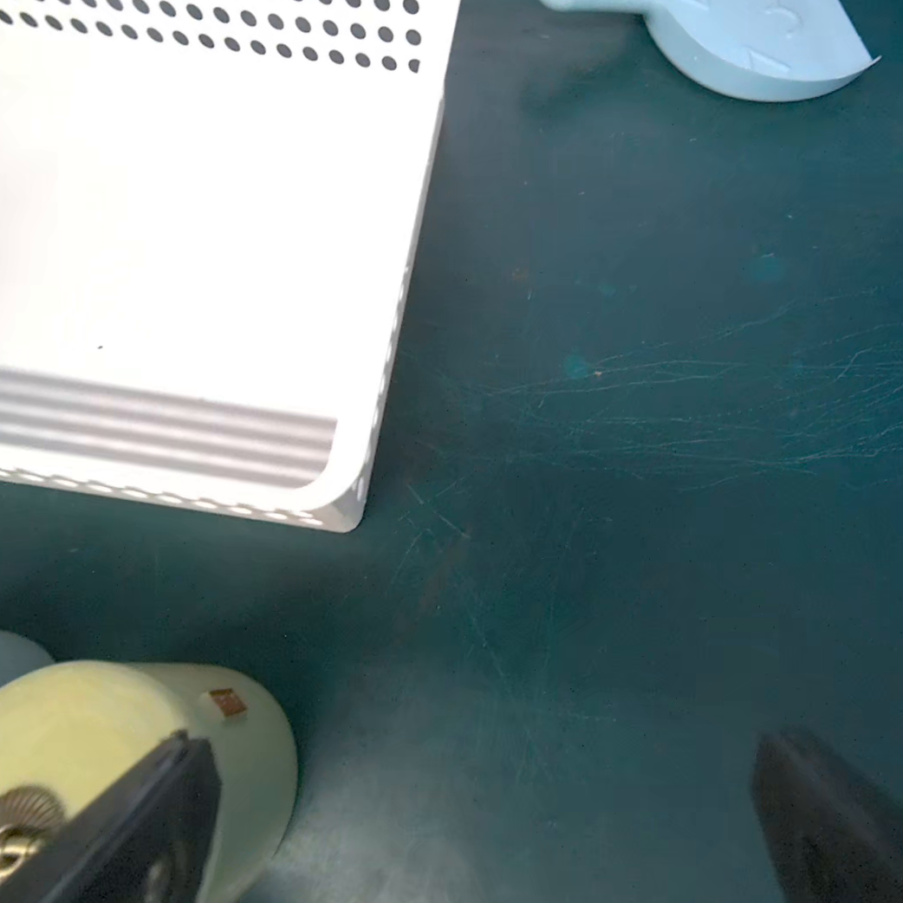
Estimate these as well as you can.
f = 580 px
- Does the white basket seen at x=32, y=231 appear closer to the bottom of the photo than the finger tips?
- no
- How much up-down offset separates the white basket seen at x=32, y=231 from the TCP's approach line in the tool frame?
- 4.7 cm up
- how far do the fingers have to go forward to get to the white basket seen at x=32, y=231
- 25.8 cm
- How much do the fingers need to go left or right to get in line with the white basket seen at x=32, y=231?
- 23.6 cm left
